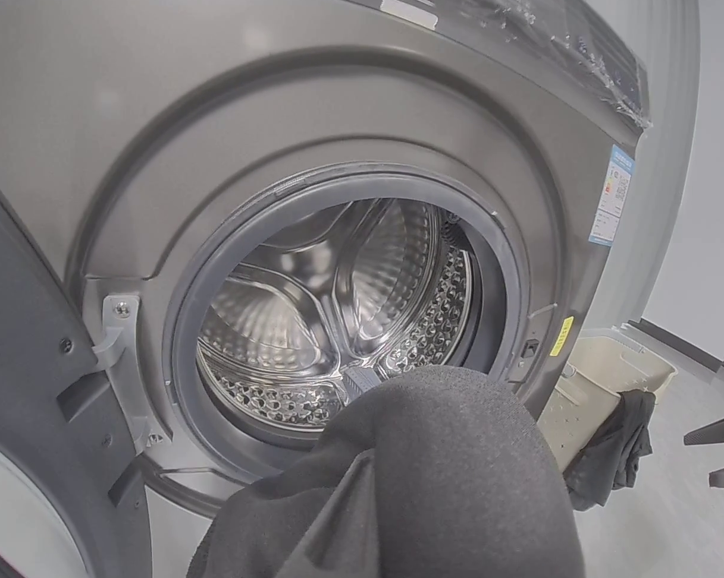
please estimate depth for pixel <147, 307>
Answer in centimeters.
Around 17.6 cm.
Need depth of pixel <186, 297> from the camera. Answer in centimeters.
Around 17.9 cm.
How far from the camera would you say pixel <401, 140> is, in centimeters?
Around 19.2 cm.
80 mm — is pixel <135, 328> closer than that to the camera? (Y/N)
N.
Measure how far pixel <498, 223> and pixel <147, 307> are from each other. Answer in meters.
Around 0.264 m.
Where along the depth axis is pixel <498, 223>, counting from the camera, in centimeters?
Around 23.8 cm.
